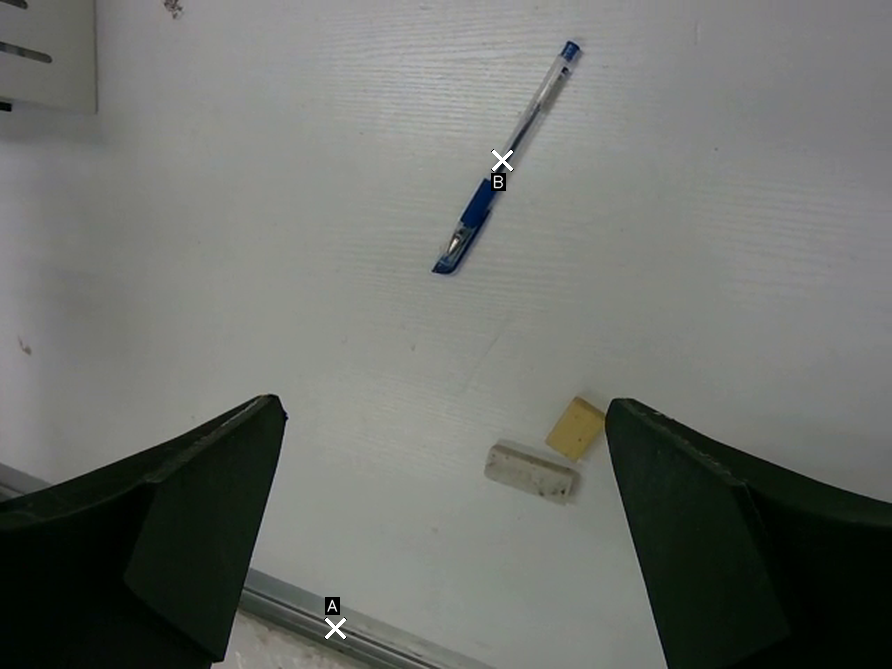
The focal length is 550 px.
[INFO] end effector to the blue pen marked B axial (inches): 8
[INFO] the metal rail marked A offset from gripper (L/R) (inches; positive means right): -3
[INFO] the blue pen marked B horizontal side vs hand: right
